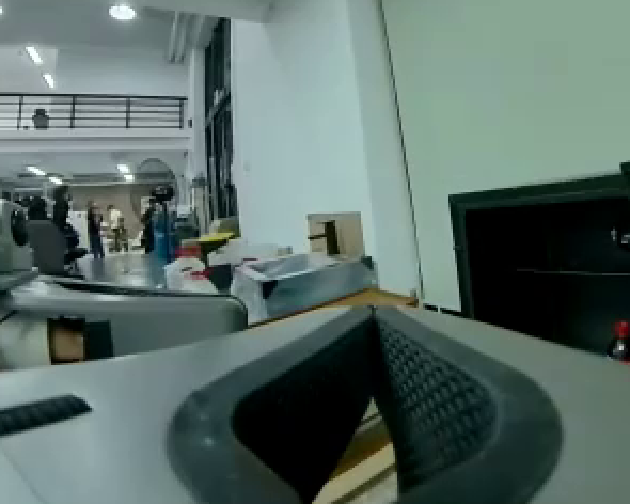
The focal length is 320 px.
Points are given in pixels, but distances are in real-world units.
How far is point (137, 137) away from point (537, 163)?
22.067ft

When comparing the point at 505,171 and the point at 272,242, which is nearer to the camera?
the point at 505,171

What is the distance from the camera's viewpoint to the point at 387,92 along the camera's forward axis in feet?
4.712

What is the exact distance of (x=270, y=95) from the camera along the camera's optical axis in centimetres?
233.4

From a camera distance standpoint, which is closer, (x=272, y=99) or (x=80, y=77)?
(x=272, y=99)

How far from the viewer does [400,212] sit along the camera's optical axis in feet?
4.990

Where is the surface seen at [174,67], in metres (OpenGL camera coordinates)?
(-3.101, 3.635, -5.832)

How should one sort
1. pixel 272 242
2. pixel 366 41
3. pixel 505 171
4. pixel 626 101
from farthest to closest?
pixel 272 242, pixel 366 41, pixel 505 171, pixel 626 101

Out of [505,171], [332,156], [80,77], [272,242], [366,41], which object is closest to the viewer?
[505,171]

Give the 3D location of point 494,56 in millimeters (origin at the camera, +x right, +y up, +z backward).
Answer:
(664, 699, -922)

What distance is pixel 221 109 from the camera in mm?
4787

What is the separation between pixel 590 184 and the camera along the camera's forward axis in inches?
14.47

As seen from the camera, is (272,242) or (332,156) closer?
(332,156)

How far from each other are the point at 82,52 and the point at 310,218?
6688mm

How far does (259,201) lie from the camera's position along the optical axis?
9.369ft

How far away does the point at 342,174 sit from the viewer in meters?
1.618

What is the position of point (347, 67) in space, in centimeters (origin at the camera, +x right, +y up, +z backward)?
(14.1, 90.5, -140.9)

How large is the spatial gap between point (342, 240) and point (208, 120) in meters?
5.060

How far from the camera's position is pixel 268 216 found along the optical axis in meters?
2.721

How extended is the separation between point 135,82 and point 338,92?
609.1 cm

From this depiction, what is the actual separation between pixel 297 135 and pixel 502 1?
144.8 centimetres

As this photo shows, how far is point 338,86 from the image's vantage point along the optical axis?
1.502 meters

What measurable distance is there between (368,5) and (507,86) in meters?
0.946
